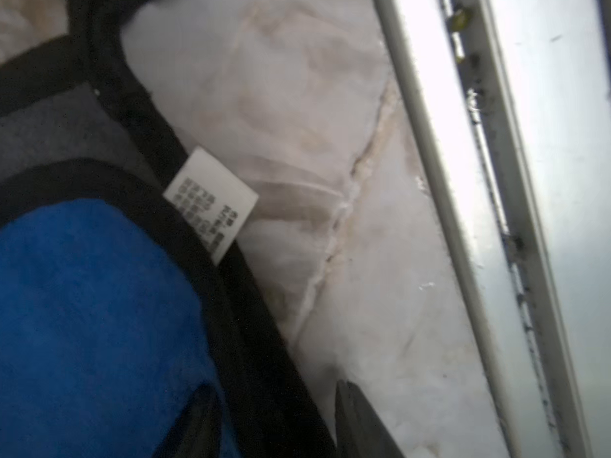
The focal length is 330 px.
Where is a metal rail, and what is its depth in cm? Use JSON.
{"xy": [529, 161], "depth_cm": 8.0}
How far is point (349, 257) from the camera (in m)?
0.091
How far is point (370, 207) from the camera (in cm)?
8.7
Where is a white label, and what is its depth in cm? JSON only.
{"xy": [209, 200], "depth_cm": 8.9}
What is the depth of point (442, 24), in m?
0.075
